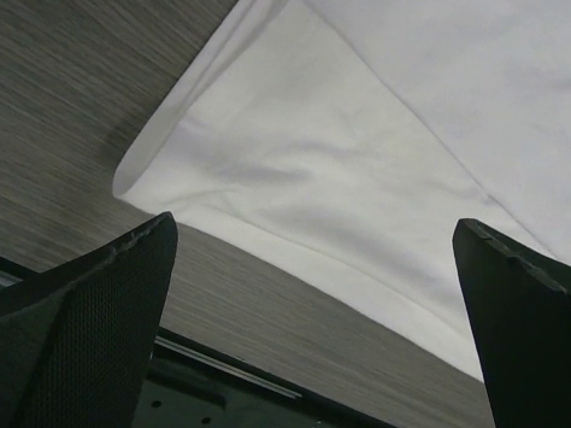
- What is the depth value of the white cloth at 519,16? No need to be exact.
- 29 cm, roughly.
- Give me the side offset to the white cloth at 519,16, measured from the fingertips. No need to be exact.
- Approximately 12 cm right.
